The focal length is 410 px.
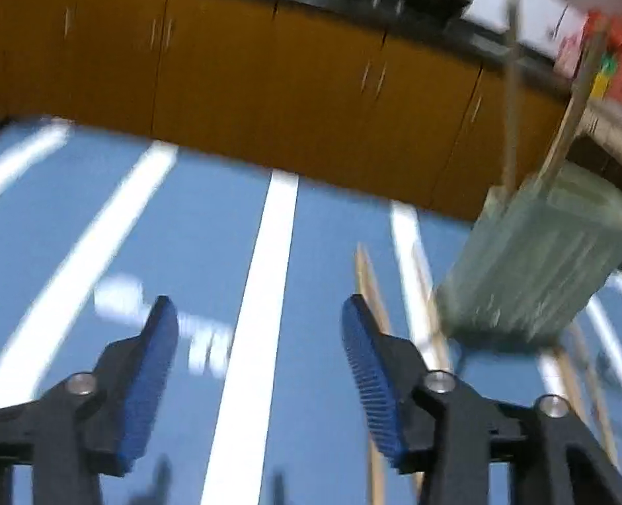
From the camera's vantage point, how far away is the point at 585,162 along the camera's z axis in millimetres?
1438

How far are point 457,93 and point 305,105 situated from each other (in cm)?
55.7

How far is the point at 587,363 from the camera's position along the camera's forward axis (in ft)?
1.07

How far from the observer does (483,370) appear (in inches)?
11.54

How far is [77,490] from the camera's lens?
48mm

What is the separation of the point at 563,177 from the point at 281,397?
10.38 inches

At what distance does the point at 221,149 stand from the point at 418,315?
4.340ft

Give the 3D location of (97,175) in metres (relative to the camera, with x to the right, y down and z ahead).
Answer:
(-0.201, -0.070, 0.341)

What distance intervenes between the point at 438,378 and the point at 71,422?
7.4 cm

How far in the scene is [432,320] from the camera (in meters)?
0.32

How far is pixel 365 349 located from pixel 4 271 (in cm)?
25.7

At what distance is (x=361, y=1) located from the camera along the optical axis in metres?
1.27

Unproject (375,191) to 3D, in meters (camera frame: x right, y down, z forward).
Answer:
(0.260, -0.238, 1.594)

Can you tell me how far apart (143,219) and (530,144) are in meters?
1.55

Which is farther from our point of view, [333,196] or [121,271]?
[333,196]

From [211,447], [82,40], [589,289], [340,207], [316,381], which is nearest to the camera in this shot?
[211,447]

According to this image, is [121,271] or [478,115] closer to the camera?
[121,271]

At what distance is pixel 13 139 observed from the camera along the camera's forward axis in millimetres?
337

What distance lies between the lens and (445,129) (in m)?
1.41

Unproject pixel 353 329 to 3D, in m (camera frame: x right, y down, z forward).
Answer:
(0.012, 0.022, 0.114)

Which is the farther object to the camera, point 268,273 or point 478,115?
point 478,115

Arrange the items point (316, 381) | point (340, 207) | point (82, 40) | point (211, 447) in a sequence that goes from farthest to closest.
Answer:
point (82, 40)
point (340, 207)
point (316, 381)
point (211, 447)

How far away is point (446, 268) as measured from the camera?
0.38 m
